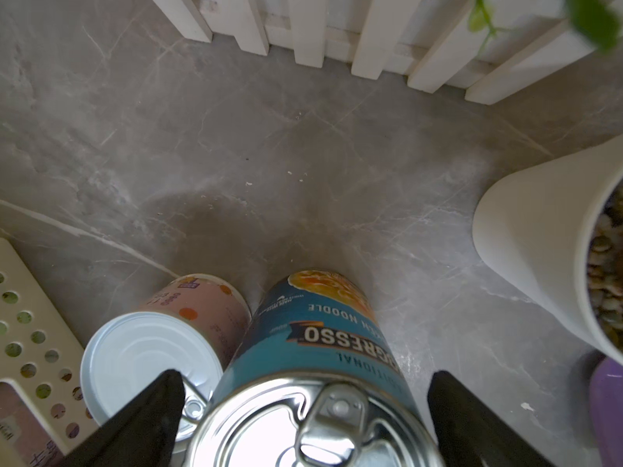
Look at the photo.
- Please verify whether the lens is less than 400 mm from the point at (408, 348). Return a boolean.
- true
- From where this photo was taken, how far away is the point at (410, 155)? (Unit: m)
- I'd estimate 0.18 m.
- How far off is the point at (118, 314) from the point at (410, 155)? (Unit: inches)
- Roughly 9 in in a straight line.
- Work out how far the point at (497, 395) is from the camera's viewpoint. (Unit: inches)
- The camera is 8 in from the point at (497, 395).
